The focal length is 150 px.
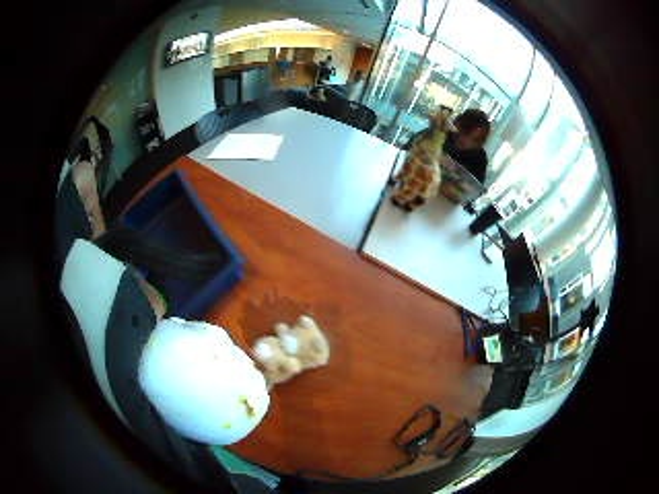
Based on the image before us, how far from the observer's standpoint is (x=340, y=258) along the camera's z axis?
386 millimetres

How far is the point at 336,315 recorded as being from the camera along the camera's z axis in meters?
0.312

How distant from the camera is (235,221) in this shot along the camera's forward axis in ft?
1.198

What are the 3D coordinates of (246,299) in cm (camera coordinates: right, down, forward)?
(-18.5, 12.9, 28.4)

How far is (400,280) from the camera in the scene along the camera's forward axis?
1.280ft

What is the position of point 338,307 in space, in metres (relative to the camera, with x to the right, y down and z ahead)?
(0.009, 0.153, 0.322)

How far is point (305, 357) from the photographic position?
204 millimetres

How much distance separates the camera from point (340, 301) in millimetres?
331

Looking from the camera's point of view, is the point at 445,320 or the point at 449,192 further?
the point at 449,192

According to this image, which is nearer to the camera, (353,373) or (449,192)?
(353,373)

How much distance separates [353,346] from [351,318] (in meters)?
0.063

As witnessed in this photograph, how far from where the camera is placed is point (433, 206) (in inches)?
22.52

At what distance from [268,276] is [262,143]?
56.2 cm

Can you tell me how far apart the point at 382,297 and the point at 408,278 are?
0.314 feet

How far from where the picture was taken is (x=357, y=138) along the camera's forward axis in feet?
2.413

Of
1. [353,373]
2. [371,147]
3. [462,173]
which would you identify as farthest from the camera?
[371,147]

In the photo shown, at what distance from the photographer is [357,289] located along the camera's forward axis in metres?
0.355

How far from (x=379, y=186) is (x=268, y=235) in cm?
43.4

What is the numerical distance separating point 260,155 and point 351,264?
0.514 m

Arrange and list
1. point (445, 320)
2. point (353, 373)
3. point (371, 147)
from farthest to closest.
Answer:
point (371, 147) → point (445, 320) → point (353, 373)

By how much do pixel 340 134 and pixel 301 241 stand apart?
0.662 metres

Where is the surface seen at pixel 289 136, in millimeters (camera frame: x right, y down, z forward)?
(-209, -470, 624)

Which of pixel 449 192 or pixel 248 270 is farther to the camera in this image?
pixel 449 192
